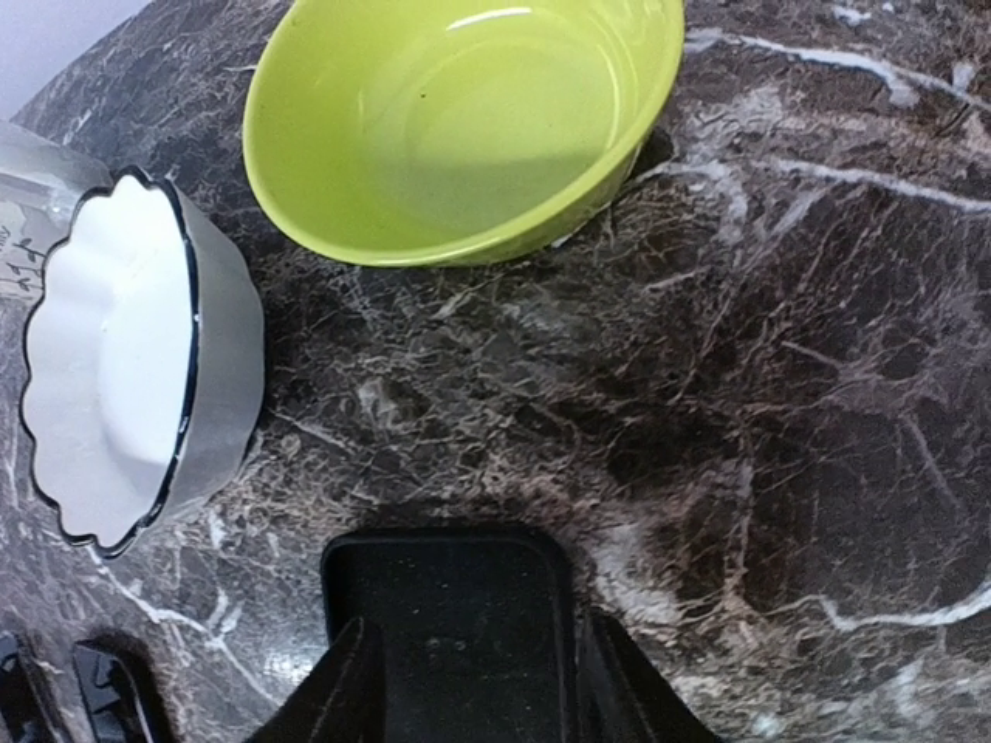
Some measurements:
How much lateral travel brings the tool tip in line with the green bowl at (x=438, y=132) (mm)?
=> left: 14
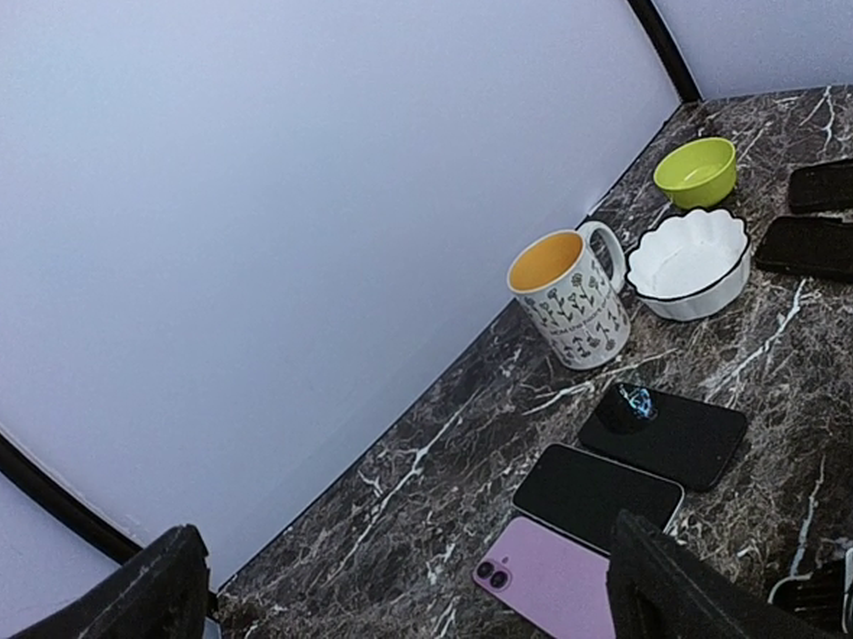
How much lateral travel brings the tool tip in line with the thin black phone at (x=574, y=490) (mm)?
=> right: 142
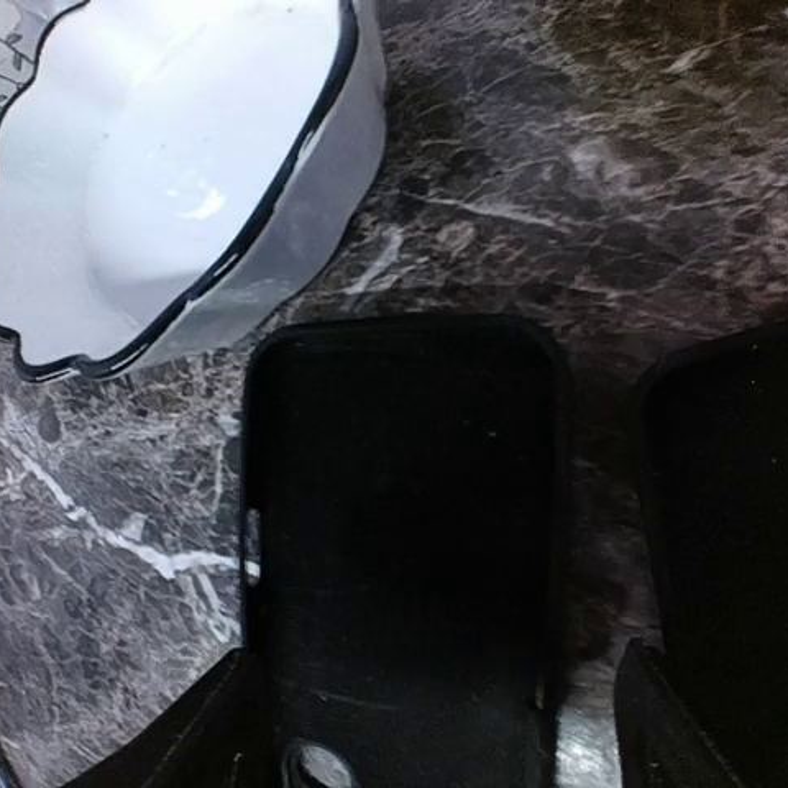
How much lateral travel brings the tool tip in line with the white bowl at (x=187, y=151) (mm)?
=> left: 75
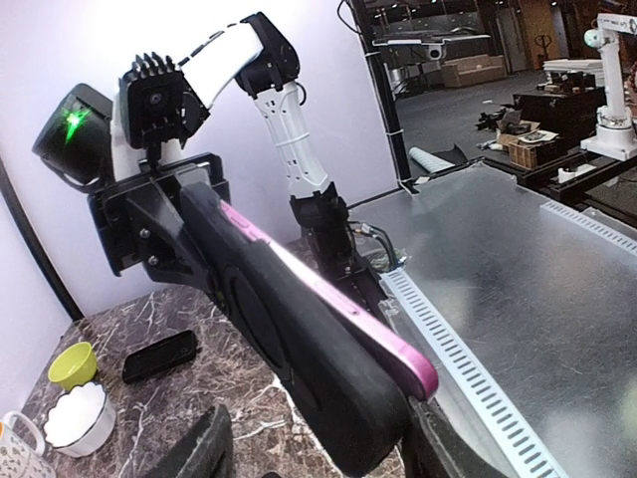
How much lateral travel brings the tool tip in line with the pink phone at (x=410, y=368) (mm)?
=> right: 26
